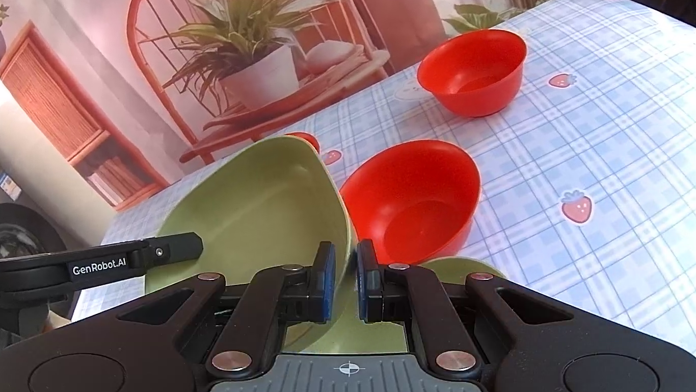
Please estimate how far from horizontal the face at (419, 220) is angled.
4 degrees.

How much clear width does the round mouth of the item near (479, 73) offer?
0.11 m.

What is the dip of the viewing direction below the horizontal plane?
40 degrees.

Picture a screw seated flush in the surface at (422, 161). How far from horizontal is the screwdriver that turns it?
27 degrees.

